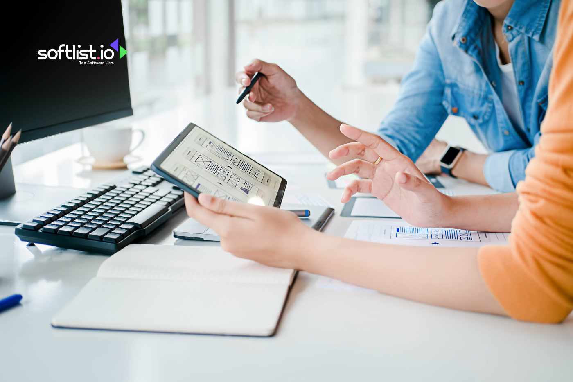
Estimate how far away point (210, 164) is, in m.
0.75
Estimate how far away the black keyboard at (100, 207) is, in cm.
75.8
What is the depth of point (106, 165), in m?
1.28
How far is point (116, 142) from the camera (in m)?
1.27
